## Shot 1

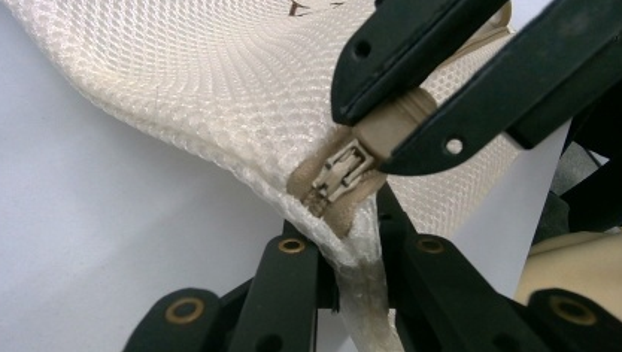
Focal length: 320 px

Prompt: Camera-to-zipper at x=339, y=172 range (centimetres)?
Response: 5.8 cm

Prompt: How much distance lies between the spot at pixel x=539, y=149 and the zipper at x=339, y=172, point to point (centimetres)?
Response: 19.6 cm

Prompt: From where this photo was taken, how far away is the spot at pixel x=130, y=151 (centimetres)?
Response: 11.5 cm

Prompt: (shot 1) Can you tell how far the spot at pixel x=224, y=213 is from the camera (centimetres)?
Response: 11.6 cm

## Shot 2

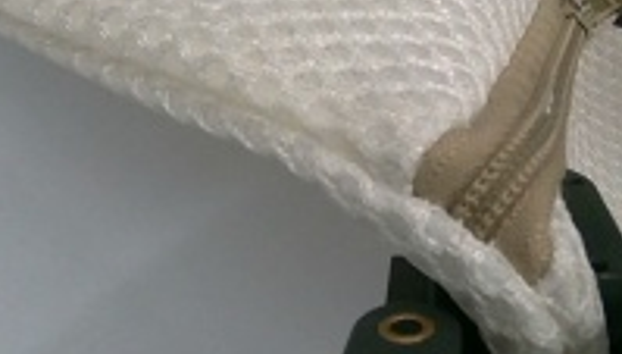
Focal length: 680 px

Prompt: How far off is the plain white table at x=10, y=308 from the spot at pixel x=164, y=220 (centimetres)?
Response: 2.6 cm

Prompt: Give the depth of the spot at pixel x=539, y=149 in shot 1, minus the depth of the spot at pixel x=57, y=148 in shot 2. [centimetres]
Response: 6.9 cm

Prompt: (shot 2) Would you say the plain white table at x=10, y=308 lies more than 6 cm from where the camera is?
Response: yes

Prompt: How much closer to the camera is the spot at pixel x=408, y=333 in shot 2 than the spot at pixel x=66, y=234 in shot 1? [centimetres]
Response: 2.7 cm

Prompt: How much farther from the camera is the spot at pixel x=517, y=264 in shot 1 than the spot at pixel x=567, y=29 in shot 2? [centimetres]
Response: 4.1 cm

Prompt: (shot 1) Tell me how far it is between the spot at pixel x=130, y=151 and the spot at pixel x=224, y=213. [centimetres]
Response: 4.1 cm

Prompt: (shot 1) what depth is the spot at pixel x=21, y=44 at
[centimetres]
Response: 12.2 cm

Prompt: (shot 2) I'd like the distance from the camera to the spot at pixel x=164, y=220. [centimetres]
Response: 12.5 cm

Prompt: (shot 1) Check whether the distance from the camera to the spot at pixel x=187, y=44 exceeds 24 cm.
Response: no

